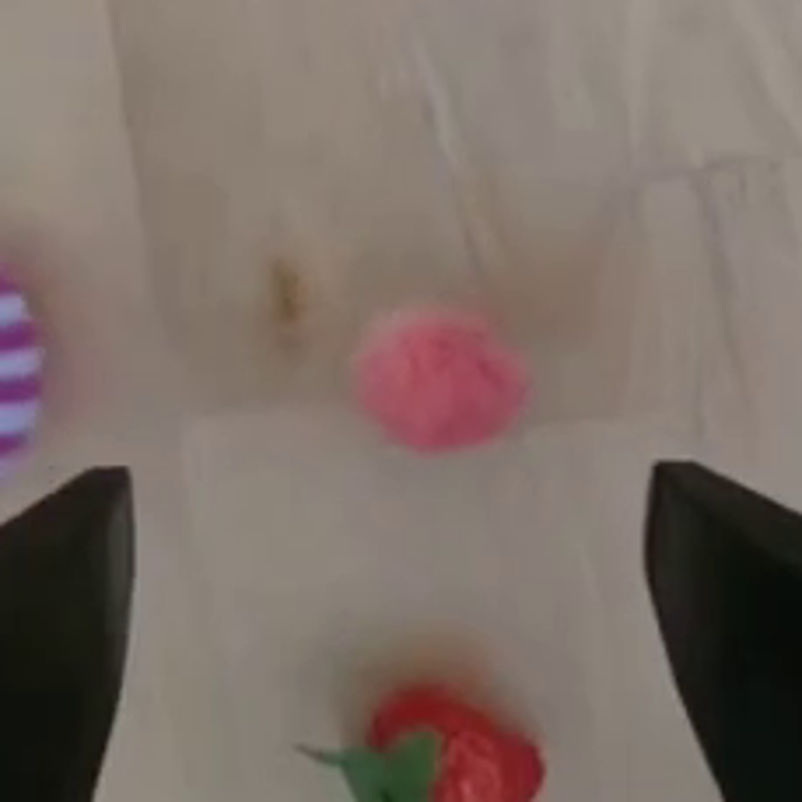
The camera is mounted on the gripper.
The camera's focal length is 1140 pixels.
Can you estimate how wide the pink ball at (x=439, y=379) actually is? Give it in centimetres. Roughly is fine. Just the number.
3
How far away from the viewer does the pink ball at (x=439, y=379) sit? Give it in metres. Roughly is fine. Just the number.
0.20
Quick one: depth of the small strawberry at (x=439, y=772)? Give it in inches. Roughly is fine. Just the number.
8
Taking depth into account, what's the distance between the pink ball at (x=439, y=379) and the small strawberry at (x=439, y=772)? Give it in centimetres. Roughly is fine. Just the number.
7
